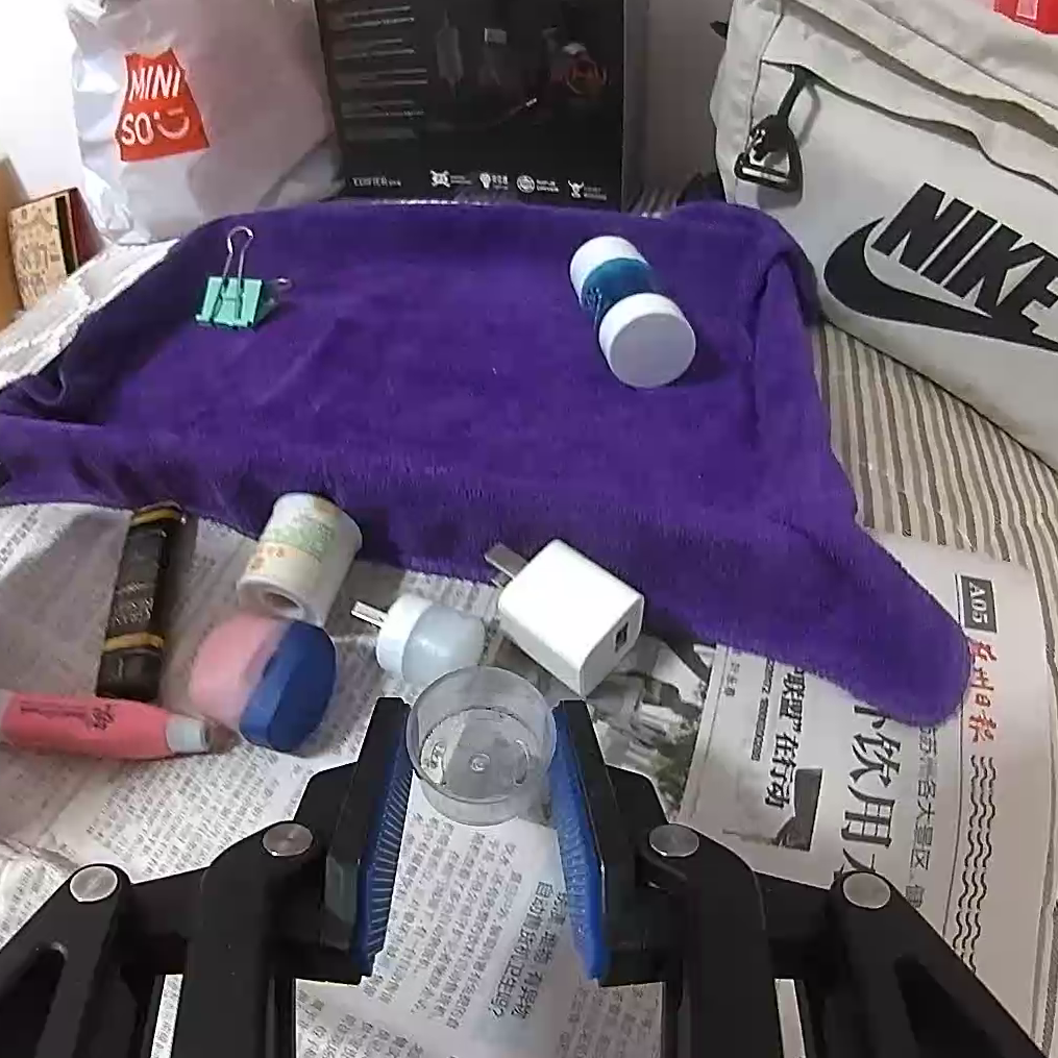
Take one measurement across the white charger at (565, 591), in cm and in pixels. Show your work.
True span ≈ 2.8 cm
Endpoints: (522, 648), (590, 560)
Apparent span = √((590 − 522)² + (648 − 560)²) = 111 px
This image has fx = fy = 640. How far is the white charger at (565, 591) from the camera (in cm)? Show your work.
Depth = focal length × true span ÷ apparent span = 640 × 2.8 ÷ 111 = 16.1 cm
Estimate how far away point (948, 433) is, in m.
0.227
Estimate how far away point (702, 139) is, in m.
0.377
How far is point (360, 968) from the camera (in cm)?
6.3
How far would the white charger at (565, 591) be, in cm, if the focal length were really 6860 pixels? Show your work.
Depth = focal length × true span ÷ apparent span = 6860 × 2.8 ÷ 111 = 173.0 cm
